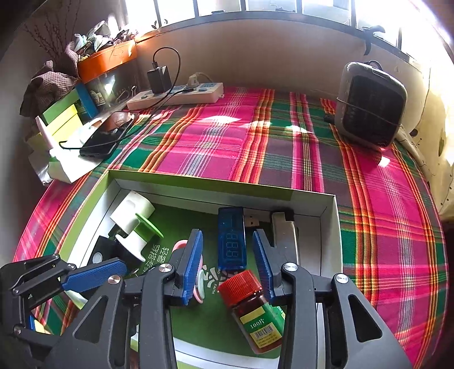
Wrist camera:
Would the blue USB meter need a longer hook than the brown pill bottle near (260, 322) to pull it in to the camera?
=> Yes.
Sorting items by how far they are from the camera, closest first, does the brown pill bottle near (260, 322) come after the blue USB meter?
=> No.
